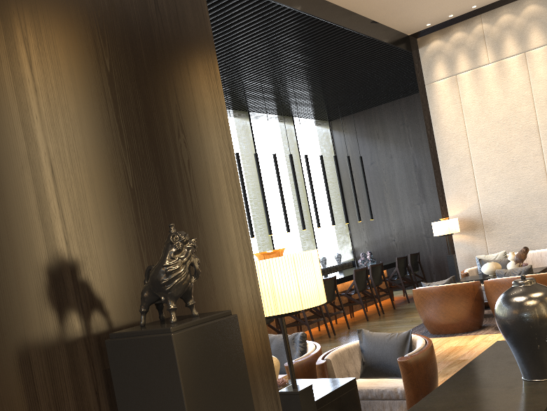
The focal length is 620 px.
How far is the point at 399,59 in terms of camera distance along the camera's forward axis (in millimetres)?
10177

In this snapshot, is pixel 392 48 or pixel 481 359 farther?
pixel 392 48

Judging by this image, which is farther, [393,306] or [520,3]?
[393,306]

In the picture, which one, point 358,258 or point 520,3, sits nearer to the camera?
point 520,3

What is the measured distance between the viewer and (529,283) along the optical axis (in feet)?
9.63

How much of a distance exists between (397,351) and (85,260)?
119 inches

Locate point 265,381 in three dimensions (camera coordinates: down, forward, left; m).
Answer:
(0.59, 2.06, 0.03)

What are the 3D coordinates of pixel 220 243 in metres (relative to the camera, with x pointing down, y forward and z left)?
(0.12, 2.01, 0.17)

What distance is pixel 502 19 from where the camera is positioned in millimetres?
9078

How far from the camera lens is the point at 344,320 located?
10.1 meters

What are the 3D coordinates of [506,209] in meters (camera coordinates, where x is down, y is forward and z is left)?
(0.07, 9.12, -3.35)

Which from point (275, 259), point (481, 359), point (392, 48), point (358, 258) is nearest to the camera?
point (275, 259)

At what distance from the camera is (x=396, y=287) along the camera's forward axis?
1115 centimetres

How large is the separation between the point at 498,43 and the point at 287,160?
4652mm

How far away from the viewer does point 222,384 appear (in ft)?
4.80

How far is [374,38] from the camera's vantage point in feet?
28.7

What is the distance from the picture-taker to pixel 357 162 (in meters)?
13.8

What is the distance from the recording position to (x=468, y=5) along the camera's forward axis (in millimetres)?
9014

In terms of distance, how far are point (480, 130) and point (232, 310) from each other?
8066 mm

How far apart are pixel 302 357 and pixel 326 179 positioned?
6.94 metres

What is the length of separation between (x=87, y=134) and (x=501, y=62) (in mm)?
8504

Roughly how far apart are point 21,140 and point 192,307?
0.58 metres

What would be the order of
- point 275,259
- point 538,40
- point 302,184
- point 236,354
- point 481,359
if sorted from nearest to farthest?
point 236,354
point 275,259
point 481,359
point 538,40
point 302,184
